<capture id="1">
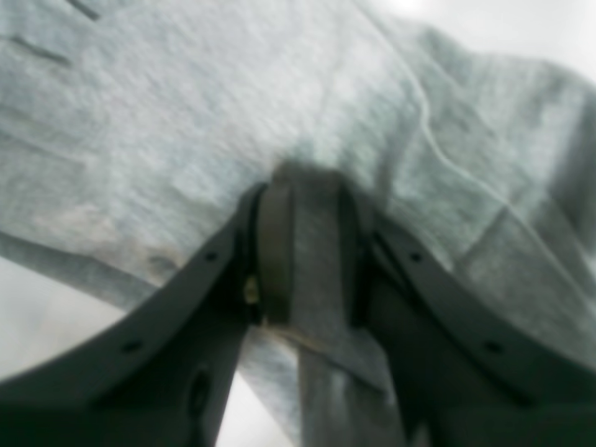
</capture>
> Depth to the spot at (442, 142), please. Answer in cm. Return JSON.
{"answer_cm": 10.3}
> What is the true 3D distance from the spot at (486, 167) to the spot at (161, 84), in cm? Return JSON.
{"answer_cm": 12.0}
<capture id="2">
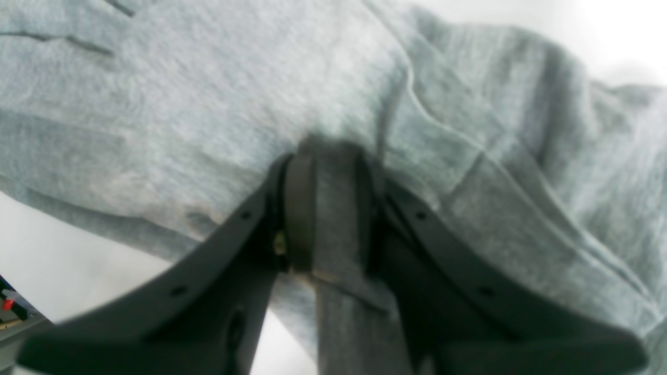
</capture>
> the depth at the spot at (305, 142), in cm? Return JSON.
{"answer_cm": 11.5}
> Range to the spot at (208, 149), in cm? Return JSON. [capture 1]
{"answer_cm": 12.2}
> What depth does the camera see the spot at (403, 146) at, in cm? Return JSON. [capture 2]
{"answer_cm": 10.7}
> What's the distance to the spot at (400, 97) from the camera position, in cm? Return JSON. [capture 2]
{"answer_cm": 10.6}
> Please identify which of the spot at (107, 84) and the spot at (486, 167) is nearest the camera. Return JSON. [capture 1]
{"answer": "spot at (486, 167)"}
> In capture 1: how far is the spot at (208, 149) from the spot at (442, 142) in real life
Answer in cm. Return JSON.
{"answer_cm": 7.8}
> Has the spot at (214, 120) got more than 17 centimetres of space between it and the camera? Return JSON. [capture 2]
{"answer": false}
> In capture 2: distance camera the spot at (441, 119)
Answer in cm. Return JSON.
{"answer_cm": 10.6}
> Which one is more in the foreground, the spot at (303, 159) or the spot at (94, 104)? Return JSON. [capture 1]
{"answer": "spot at (303, 159)"}
